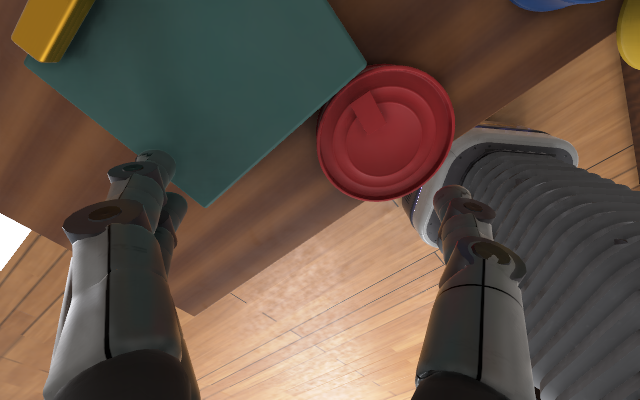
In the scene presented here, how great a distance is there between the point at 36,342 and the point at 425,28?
2.780 meters

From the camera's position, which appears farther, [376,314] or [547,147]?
[376,314]

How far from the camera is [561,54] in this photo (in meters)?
0.163

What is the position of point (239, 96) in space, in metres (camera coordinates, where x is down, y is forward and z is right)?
(-0.052, 0.121, -0.040)

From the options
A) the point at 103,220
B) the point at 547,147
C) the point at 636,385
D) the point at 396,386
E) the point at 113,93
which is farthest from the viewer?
the point at 396,386

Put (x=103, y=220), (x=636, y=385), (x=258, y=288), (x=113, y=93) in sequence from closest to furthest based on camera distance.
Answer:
(x=103, y=220), (x=113, y=93), (x=636, y=385), (x=258, y=288)

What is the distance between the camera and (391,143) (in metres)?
0.166

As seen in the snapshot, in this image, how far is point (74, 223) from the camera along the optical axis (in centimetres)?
6.2

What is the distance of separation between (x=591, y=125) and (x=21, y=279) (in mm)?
2935

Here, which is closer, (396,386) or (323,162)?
(323,162)

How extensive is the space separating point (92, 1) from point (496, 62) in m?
0.223

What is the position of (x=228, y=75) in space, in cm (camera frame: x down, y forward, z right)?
(-6.0, 11.6, -4.4)

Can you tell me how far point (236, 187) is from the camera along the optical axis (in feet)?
0.685

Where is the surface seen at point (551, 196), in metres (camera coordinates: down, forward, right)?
(-0.008, 0.551, 0.528)

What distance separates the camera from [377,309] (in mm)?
1589

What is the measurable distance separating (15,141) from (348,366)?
90.80 inches

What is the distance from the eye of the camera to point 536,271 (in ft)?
1.790

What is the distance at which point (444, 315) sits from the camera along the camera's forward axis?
0.204ft

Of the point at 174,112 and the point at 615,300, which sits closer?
the point at 174,112

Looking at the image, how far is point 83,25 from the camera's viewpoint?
0.107 metres

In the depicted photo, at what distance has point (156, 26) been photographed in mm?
107

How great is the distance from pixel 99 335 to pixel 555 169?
937 millimetres

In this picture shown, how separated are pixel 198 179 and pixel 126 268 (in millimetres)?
100
